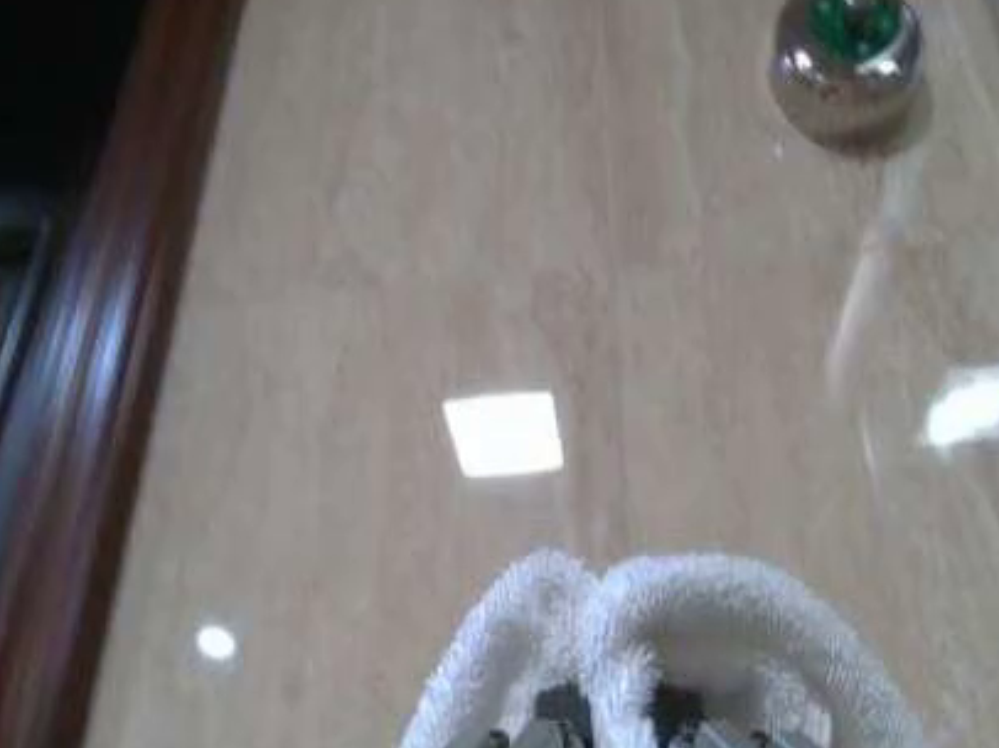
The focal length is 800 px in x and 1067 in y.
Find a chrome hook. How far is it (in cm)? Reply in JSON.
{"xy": [845, 60], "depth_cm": 40.9}
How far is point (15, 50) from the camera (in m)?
0.502
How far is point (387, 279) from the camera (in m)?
0.406
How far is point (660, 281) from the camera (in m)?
0.396
